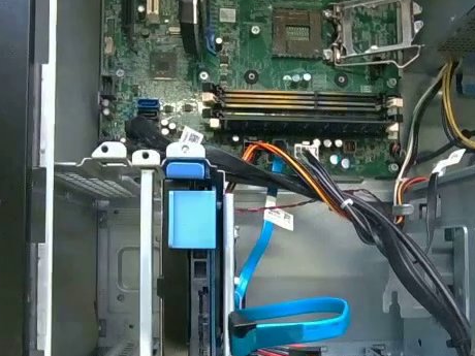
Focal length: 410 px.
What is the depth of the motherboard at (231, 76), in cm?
33.3
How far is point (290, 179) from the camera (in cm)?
28.6
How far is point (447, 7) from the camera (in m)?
0.28
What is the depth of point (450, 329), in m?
0.22
